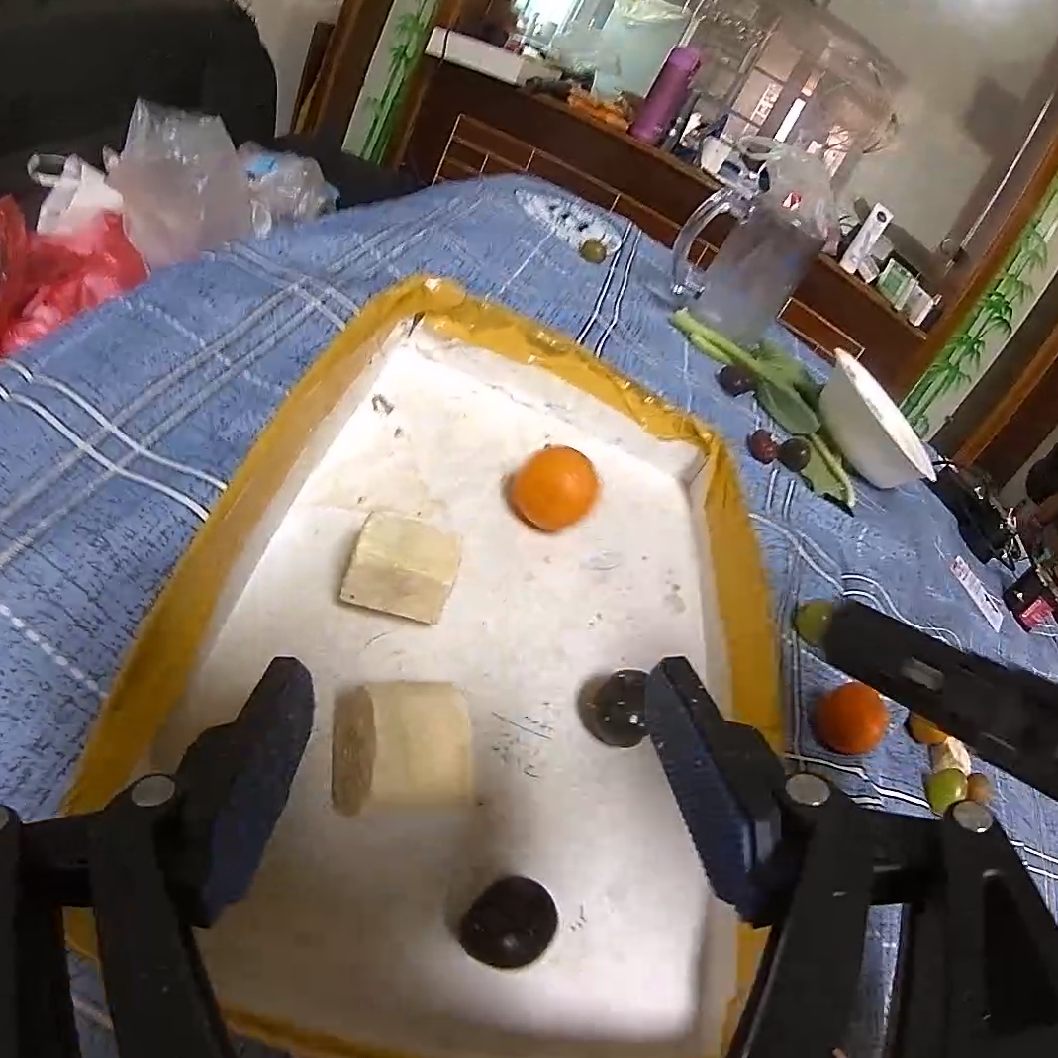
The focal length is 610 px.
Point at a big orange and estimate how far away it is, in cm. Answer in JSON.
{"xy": [552, 489], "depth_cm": 24.7}
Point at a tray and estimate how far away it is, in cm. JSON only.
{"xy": [436, 391], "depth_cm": 29.4}
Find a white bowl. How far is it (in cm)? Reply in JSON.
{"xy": [871, 432], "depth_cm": 42.4}
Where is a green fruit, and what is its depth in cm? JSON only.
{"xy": [942, 789], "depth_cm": 22.9}
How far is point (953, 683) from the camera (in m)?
0.100
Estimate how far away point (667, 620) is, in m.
0.253
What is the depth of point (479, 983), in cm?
12.8
